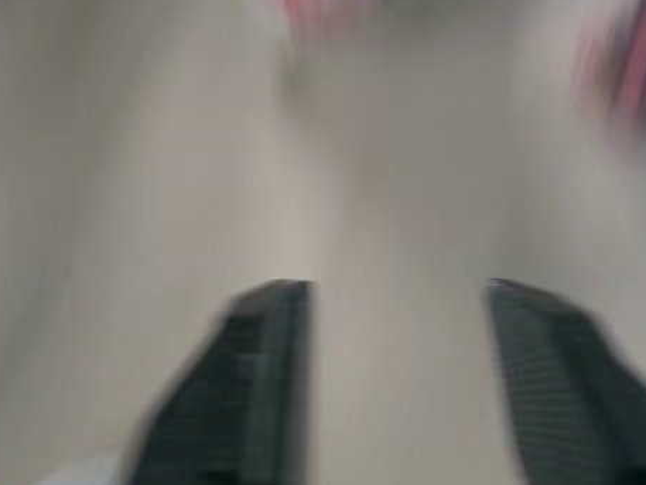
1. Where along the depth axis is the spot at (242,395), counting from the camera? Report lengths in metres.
0.063 m
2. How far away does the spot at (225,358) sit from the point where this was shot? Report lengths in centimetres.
6.8 cm
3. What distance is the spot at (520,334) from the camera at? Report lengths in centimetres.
8.2 cm
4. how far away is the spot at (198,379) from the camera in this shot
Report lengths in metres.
0.066 m
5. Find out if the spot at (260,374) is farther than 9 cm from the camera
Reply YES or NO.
NO
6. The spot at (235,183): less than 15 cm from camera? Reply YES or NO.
NO
